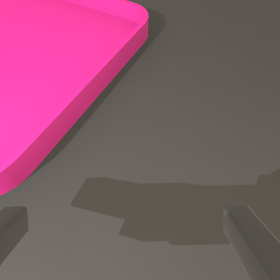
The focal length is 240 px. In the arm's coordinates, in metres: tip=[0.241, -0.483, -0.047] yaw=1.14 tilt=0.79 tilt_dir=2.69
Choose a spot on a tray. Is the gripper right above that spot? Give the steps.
Tray: pixel (12, 69)
Going straight down, the gripper lands at: (127, 233)
Gap right in the image ~ -0.118 m
Gap up in the image ~ 0.145 m
Image right, in the arm's axes = (cos(yaw), sin(yaw)) = (cos(1.14), sin(1.14)) = (0.418, 0.909)
Image up, in the arm's axes = (-sin(yaw), cos(yaw)) = (-0.909, 0.418)
Move = gap right * image right + gap up * image up = -0.118 * (0.418, 0.909) + 0.145 * (-0.909, 0.418) = (-0.181, -0.047) m
New position = tip + move = (0.241, -0.483) + (-0.181, -0.047) = (0.060, -0.530) m
Distance to move = sqrt((-0.181)**2 + (-0.047)**2) = 0.187 m
Lined up (within 0.02 m)? 0.187 >= 0.02, so no
